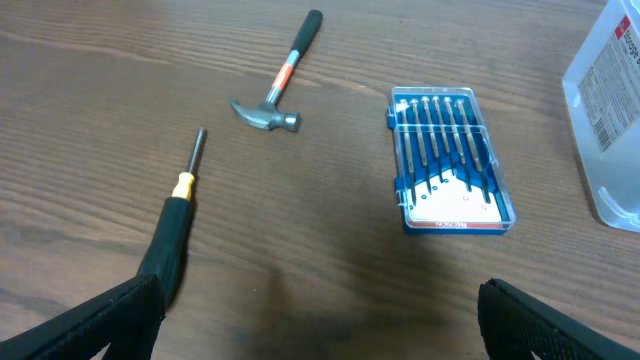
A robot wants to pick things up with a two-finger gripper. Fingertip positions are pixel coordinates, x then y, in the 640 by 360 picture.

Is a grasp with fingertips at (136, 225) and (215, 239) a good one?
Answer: Yes

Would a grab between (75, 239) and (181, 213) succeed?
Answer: No

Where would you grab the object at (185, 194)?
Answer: [[146, 233], [204, 230]]

